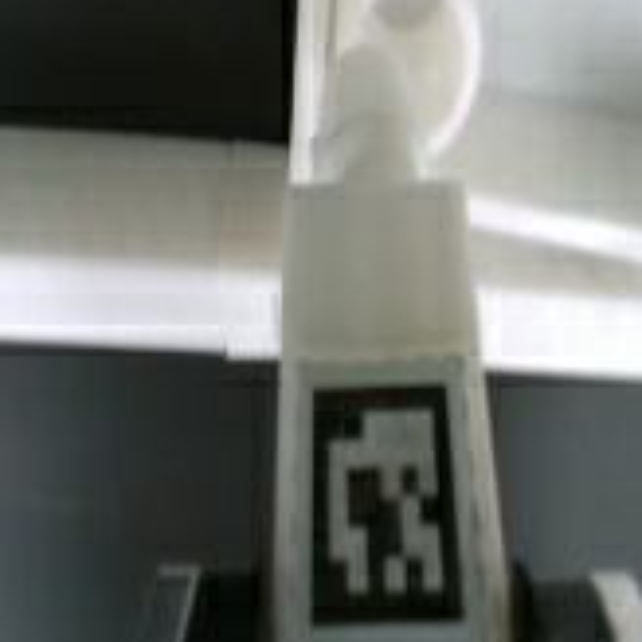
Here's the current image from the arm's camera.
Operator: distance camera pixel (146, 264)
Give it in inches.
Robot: It's 6.9 in away.
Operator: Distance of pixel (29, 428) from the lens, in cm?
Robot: It's roughly 26.7 cm from the lens.
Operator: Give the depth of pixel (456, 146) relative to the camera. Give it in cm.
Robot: Pixel (456, 146) sits about 16.1 cm away.
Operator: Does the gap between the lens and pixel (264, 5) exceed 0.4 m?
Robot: no
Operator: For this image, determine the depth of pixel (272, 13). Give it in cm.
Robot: I'd estimate 17.1 cm.
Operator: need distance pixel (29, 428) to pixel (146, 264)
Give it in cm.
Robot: My estimate is 12.4 cm.
